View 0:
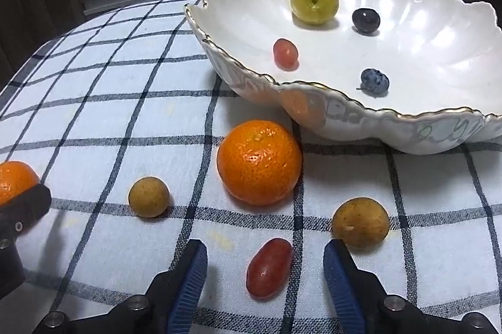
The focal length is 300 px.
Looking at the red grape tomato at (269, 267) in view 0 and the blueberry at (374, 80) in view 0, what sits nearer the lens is the red grape tomato.
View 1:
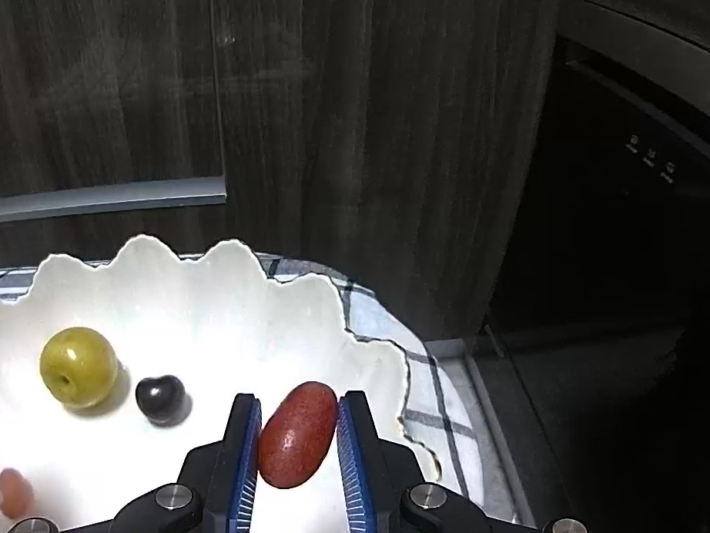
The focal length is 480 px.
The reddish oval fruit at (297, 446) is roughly 0.016 m across.
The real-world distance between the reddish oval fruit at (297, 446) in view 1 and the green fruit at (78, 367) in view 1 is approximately 0.187 m.
